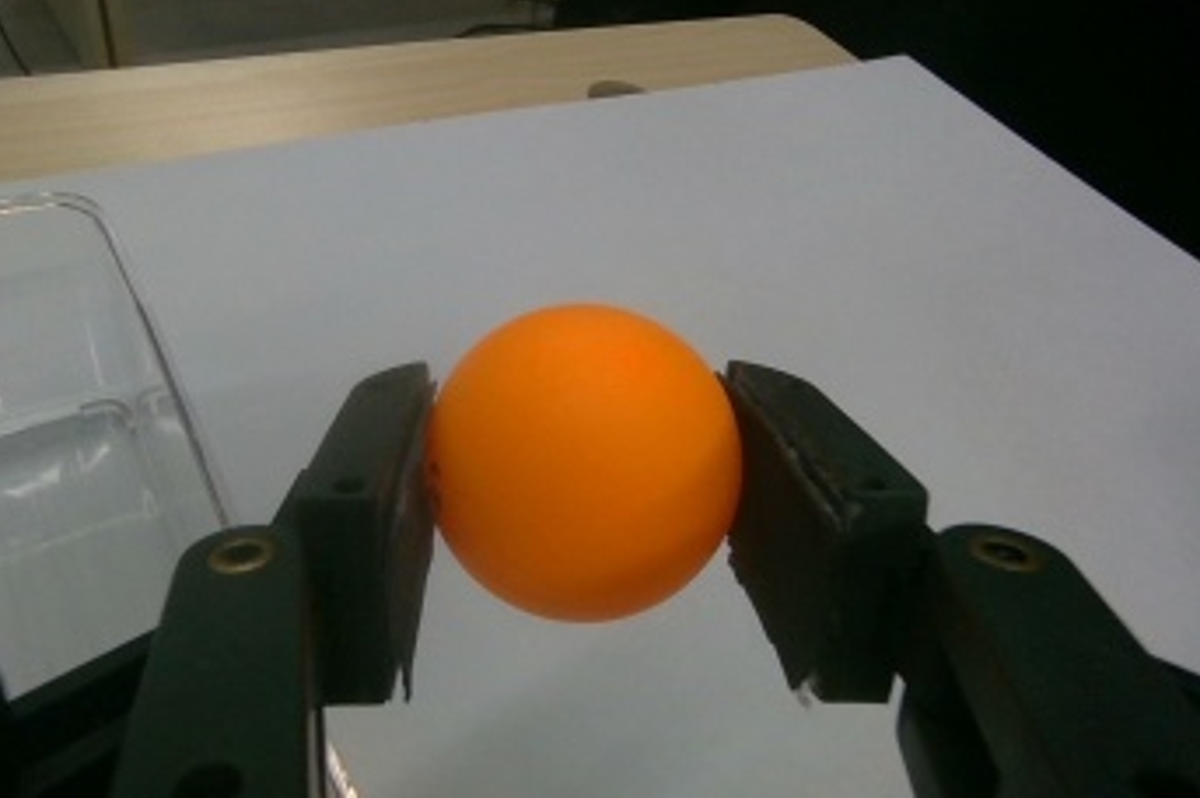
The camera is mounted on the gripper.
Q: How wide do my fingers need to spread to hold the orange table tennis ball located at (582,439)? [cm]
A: roughly 3.5 centimetres
